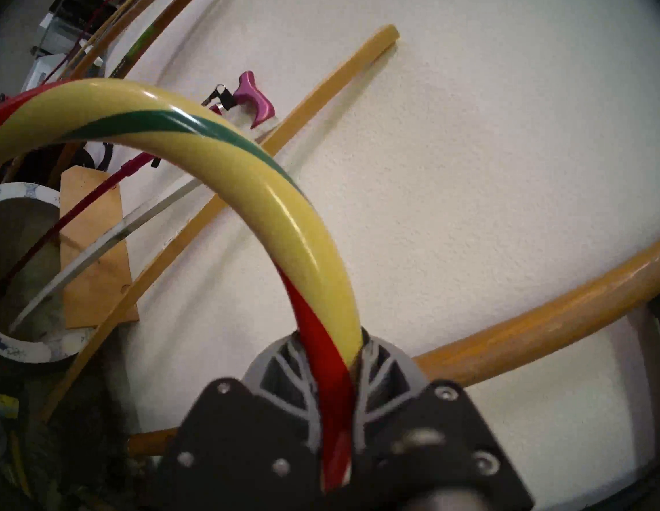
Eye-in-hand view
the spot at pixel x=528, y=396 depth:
22.4 cm
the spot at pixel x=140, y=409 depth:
52.6 cm
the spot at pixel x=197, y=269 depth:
44.8 cm
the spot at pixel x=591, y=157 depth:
21.3 cm
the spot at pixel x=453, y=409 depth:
6.9 cm
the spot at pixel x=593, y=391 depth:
19.6 cm
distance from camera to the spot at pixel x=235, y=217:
41.6 cm
